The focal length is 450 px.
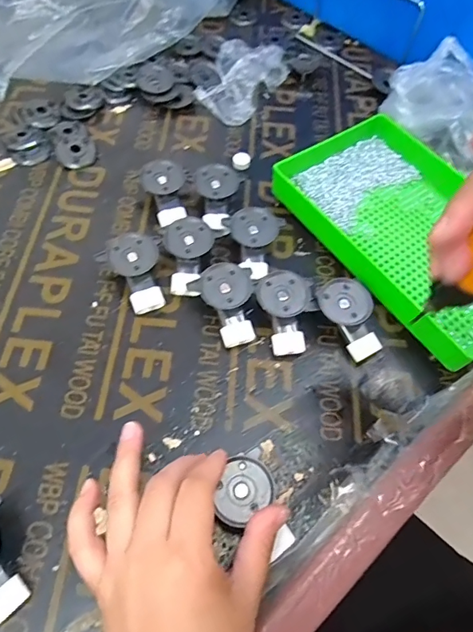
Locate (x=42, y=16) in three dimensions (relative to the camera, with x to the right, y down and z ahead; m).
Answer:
(-0.247, -0.380, 0.565)

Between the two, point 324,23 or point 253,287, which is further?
point 324,23

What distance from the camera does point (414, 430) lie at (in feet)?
1.107

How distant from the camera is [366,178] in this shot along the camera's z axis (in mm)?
451

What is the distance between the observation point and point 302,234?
1.411 ft

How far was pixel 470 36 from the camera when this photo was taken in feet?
1.609

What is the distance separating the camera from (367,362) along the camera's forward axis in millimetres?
372

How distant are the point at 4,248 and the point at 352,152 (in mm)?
358

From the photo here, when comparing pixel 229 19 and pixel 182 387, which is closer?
pixel 182 387

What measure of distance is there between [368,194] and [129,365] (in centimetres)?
28.4

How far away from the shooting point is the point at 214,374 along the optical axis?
0.357 meters

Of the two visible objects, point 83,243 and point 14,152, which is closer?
point 83,243

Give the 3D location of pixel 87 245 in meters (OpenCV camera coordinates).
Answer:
(-0.140, -0.066, 0.417)

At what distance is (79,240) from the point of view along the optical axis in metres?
0.420

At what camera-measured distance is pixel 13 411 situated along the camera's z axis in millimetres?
337

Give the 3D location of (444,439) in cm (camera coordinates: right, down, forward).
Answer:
(15.5, 9.2, 33.2)

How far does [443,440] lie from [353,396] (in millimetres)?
71

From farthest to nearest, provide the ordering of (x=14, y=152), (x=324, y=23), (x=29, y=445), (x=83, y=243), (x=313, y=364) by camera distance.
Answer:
(x=324, y=23)
(x=14, y=152)
(x=83, y=243)
(x=313, y=364)
(x=29, y=445)

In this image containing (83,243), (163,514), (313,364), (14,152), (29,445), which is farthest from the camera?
(14,152)

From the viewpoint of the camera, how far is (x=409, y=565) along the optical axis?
0.495 metres

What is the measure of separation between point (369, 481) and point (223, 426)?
113 millimetres

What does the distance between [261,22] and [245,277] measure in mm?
450

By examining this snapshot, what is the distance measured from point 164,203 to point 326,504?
0.299 m
